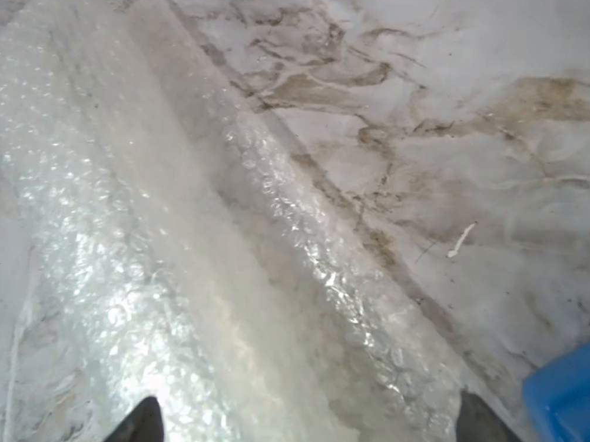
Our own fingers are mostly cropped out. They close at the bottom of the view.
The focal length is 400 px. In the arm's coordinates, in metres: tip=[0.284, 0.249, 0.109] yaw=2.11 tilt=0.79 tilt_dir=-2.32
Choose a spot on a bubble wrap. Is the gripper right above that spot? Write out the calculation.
Bubble wrap: at (184, 325)
Where the gripper would land: (367, 370)
Error right in the picture ≈ -0.070 m
Error up in the picture ≈ 0.019 m
Picture right, in the arm's axes = (cos(yaw), sin(yaw)) = (cos(2.11), sin(2.11)) = (-0.513, 0.858)
Picture up, in the arm's axes = (-sin(yaw), cos(yaw)) = (-0.858, -0.513)
Move = error right · picture right + error up · picture up = -0.070 · (-0.513, 0.858) + 0.019 · (-0.858, -0.513) = (0.020, -0.070) m
Target = tip + move = (0.284, 0.249) + (0.020, -0.070) = (0.304, 0.179) m
Length of the move = √(0.020² + (-0.070)²) = 0.073 m
Lined up (within 0.02 m)? 0.073 ≥ 0.02, so no
